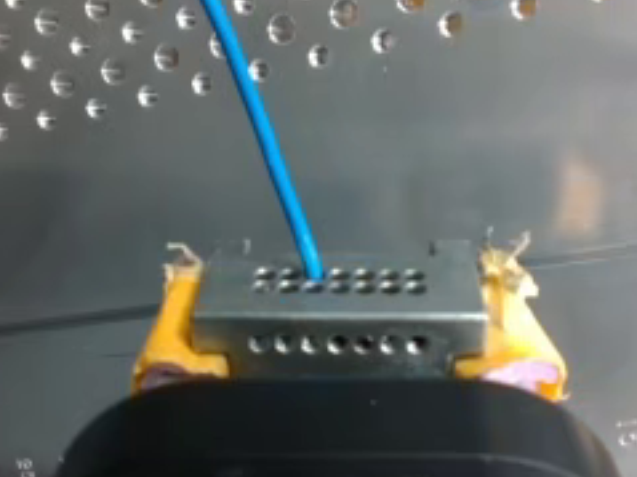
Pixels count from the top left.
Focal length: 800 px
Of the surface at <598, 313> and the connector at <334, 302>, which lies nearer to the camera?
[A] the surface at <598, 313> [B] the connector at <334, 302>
B
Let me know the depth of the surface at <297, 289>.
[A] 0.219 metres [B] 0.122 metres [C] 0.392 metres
B
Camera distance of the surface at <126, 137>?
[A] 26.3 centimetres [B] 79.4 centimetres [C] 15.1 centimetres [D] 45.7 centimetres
A
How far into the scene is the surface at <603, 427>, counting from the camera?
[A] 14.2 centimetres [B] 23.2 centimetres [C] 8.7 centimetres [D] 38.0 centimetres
B
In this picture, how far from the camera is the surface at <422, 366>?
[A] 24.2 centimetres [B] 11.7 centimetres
B
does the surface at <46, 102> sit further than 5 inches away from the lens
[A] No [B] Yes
B
